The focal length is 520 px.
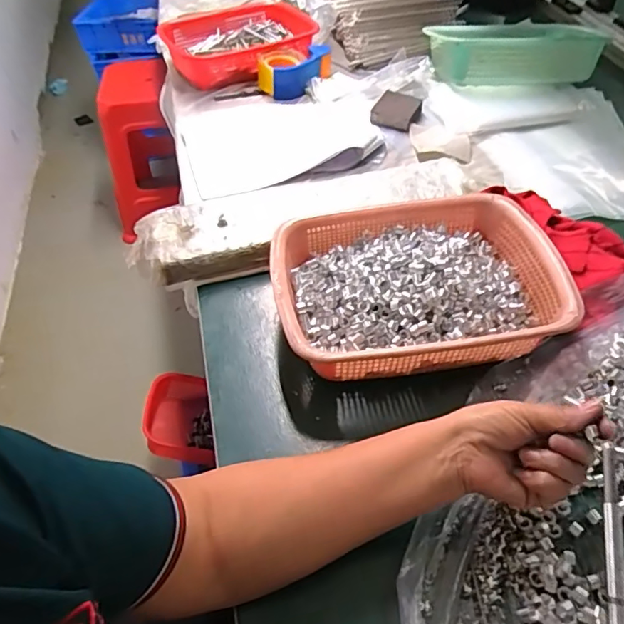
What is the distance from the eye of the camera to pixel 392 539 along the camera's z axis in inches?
16.77

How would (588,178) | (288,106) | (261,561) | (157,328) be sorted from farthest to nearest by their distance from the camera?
(157,328), (288,106), (588,178), (261,561)

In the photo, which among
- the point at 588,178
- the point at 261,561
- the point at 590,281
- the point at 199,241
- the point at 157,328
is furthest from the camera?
the point at 157,328

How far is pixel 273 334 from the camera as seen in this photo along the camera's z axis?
58.3cm

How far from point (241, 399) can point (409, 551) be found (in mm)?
216

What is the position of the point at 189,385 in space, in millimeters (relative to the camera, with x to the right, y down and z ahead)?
(-286, 172, 1219)

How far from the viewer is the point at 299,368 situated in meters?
0.546

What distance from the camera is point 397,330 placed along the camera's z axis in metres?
0.533

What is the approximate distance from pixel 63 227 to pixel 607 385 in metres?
1.753

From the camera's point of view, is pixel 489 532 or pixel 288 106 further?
pixel 288 106

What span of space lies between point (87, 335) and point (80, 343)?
0.035 meters

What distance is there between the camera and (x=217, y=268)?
63.3 centimetres

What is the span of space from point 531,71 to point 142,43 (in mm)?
1316

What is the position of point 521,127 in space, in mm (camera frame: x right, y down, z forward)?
(342, -301, 855)

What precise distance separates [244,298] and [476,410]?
12.22 inches

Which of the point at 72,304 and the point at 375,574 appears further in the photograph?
the point at 72,304

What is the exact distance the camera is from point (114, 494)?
0.326 meters

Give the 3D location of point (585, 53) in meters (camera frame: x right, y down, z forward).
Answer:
(0.453, -0.428, 0.867)

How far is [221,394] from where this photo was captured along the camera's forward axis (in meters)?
0.535

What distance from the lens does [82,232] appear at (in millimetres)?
1784

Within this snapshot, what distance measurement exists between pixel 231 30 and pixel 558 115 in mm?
643

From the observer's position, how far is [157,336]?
158.4 cm

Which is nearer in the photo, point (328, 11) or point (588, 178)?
point (588, 178)
